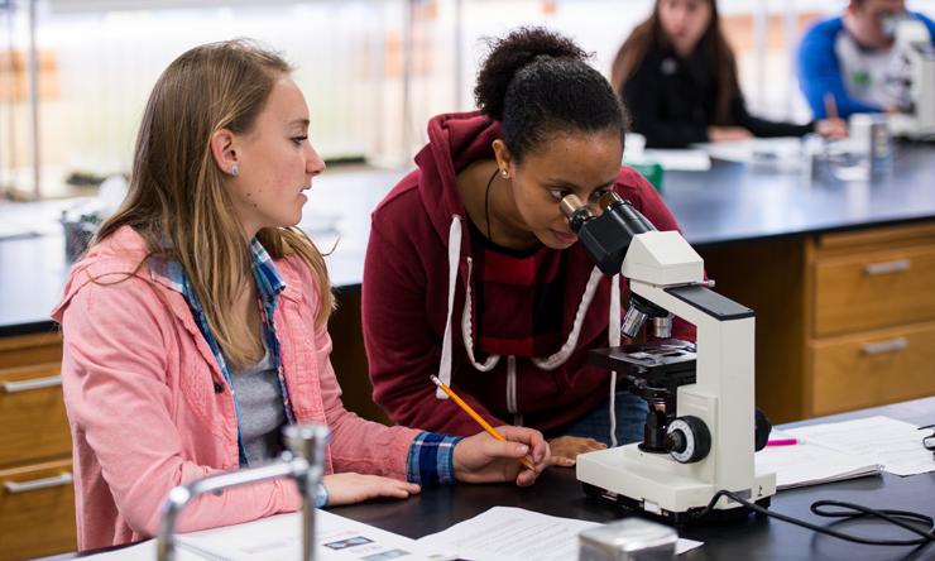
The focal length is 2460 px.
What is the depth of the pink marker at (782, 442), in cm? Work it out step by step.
Edge pixels: (767, 443), (798, 441)
Actual size parallel to the image plane ≈ 3.6 cm
Size in the image = √((798 - 767)² + (443 - 441)²) = 31 px
Depth = focal length · actual size / size in the image = 2460 · 3.6 / 31 = 285.7 cm
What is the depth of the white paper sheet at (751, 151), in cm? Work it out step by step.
Edge pixels: (700, 148), (802, 148)
Actual size parallel to the image plane ≈ 21.6 cm
Size in the image = 802 - 700 = 102 px
Depth = focal length · actual size / size in the image = 2460 · 21.6 / 102 = 520.9 cm
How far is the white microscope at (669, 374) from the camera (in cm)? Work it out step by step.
Edge pixels: (625, 199), (646, 514)
Actual size parallel to the image plane ≈ 32.6 cm
Size in the image = √((646 - 625)² + (514 - 199)²) = 316 px
Depth = focal length · actual size / size in the image = 2460 · 32.6 / 316 = 253.8 cm
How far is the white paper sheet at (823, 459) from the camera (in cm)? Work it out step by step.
Edge pixels: (771, 438), (879, 472)
Actual size parallel to the image plane ≈ 12.5 cm
Size in the image = √((879 - 771)² + (472 - 438)²) = 113 px
Depth = focal length · actual size / size in the image = 2460 · 12.5 / 113 = 272.1 cm
